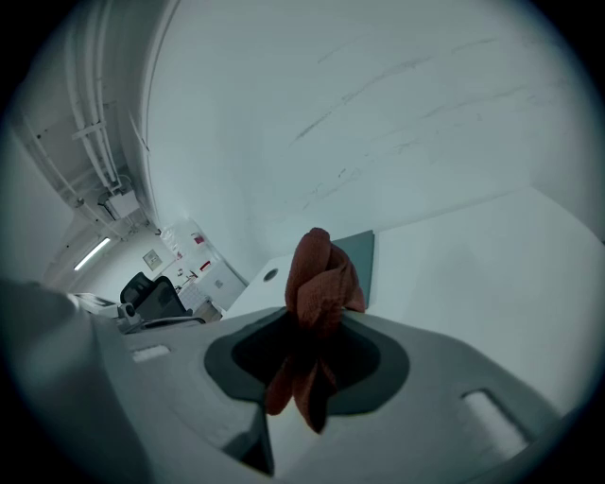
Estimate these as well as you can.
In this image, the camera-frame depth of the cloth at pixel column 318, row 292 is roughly nine centimetres.
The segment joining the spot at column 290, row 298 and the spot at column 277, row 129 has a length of forty-two centimetres.
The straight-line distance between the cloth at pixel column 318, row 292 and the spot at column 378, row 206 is thirty-three centimetres.
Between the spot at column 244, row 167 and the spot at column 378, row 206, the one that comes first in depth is the spot at column 378, row 206.
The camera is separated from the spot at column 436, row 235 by twenty-three centimetres.
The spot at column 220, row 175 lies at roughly fifty-five centimetres from the camera.
